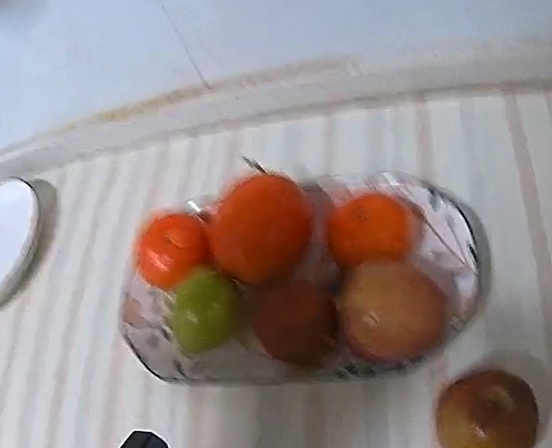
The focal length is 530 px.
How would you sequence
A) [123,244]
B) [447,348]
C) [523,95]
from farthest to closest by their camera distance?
[123,244] → [523,95] → [447,348]

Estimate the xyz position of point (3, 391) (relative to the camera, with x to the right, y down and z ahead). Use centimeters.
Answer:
(-27.5, 15.2, 45.4)

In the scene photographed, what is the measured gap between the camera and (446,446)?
26.6 cm

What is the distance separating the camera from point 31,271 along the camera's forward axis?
1.715 feet

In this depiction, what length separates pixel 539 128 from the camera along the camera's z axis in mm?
411

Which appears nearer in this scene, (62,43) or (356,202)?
(356,202)

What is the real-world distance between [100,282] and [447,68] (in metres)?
0.37

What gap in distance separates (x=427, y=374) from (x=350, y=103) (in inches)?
10.47

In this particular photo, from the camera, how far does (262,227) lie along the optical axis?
14.07 inches

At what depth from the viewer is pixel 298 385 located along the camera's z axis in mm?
361

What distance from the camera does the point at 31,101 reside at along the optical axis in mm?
527

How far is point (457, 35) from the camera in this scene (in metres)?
0.42

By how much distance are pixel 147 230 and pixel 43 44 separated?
0.23 meters

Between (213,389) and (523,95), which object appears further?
(523,95)

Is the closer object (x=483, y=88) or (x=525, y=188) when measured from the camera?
(x=525, y=188)

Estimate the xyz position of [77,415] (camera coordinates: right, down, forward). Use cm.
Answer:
(-17.5, 15.5, 41.0)

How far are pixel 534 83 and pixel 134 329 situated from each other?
0.41 meters

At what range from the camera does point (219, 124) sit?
0.53m

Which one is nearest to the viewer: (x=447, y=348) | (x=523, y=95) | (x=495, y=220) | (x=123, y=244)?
(x=447, y=348)

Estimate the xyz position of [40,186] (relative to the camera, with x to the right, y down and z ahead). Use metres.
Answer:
(-0.285, -0.051, 0.595)

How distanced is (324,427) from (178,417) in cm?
11.5

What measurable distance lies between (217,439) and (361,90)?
0.32 metres

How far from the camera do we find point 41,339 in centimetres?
46.9
